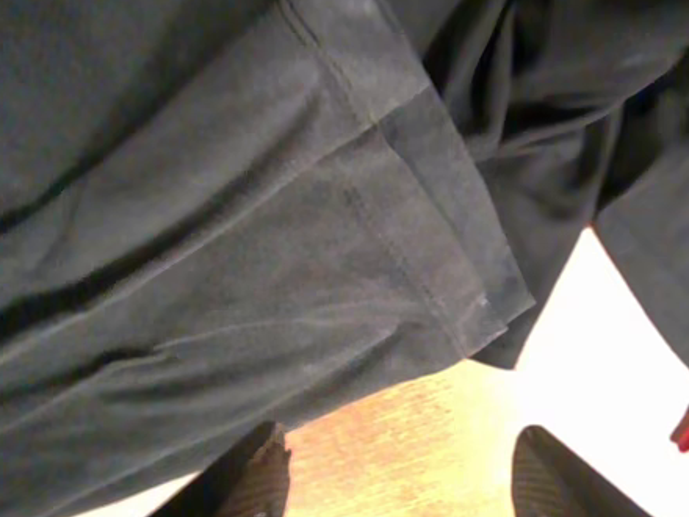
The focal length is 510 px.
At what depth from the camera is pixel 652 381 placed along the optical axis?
0.22m

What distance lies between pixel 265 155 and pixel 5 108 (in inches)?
3.75

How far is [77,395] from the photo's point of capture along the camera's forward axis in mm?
242

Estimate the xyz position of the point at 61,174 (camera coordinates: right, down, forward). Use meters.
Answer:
(-0.108, -0.032, 0.207)

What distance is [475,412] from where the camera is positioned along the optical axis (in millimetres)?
235

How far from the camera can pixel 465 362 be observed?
8.90 inches

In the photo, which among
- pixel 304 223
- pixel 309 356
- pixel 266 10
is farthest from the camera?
pixel 309 356

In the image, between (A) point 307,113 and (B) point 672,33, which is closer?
(B) point 672,33

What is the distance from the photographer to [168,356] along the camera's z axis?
0.762 feet

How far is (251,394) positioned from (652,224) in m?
0.19

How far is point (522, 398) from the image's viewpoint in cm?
23.1

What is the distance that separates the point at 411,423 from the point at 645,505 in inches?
5.37

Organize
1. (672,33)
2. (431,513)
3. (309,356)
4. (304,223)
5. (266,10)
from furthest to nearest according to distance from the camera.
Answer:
(431,513) → (309,356) → (304,223) → (266,10) → (672,33)

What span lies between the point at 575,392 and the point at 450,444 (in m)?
0.07

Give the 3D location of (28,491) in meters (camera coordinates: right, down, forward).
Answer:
(-0.153, 0.114, 0.263)

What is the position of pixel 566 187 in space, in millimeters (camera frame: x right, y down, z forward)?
(88, -28, 194)

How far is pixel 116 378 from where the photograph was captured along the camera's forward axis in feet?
0.78

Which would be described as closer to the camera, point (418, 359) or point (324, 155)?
point (324, 155)

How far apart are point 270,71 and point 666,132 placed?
150mm

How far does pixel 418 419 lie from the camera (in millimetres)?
237

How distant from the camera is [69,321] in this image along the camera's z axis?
0.751 ft

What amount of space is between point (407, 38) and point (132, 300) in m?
0.15

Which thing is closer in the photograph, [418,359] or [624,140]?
[624,140]
